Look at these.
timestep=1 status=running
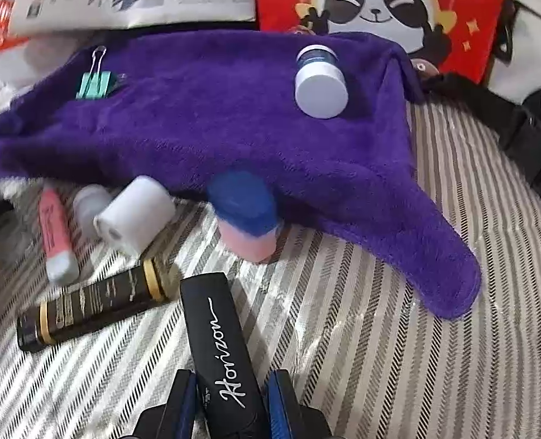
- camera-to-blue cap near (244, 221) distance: 134 mm
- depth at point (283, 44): 297 mm
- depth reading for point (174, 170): 166 mm
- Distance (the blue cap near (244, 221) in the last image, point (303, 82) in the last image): 133 mm
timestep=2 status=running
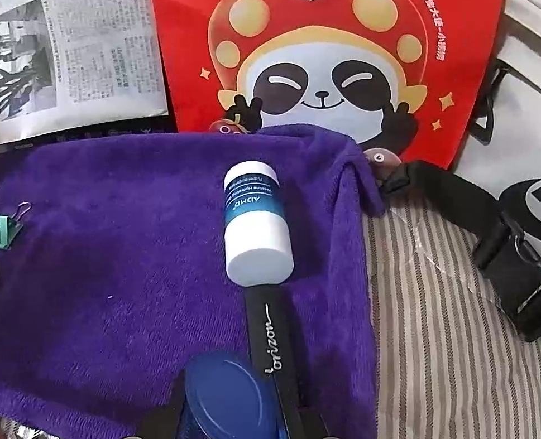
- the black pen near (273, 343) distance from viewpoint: 157 mm
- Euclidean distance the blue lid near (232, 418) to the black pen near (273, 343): 76 mm
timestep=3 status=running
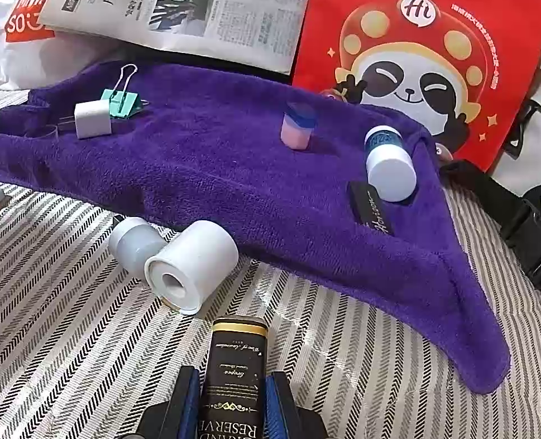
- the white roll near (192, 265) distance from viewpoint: 130 mm
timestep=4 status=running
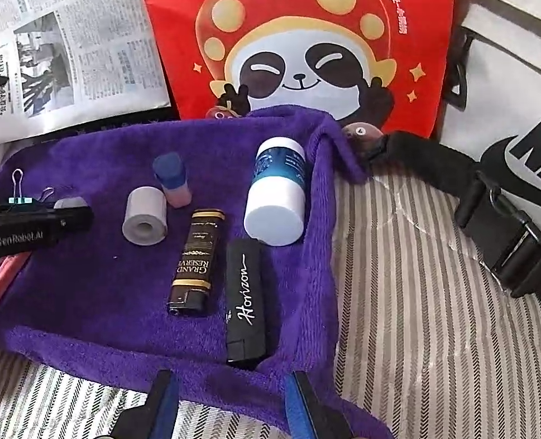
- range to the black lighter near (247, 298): 178 mm
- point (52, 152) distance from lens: 304 mm
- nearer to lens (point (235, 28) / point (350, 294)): point (350, 294)
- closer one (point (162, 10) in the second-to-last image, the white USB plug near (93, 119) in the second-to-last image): the white USB plug near (93, 119) in the second-to-last image
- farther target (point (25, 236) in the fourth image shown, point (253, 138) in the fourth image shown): point (253, 138) in the fourth image shown
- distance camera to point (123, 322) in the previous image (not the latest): 130 mm
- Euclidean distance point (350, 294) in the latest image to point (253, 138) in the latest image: 145 mm
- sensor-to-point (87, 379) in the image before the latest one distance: 106 mm
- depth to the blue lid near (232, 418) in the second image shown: 82 mm
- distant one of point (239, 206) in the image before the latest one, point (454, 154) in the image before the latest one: point (454, 154) in the image before the latest one
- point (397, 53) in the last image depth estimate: 223 mm
